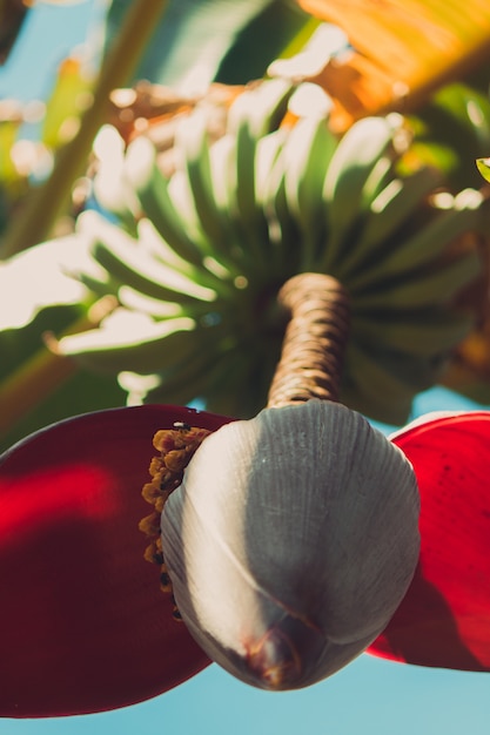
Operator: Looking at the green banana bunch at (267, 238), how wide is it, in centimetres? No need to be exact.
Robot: Approximately 30 cm.
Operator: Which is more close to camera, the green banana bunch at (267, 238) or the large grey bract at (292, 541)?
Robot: The large grey bract.
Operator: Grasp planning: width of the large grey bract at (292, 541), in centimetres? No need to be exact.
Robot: Approximately 12 cm.
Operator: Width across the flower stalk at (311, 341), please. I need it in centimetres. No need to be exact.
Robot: Approximately 4 cm.
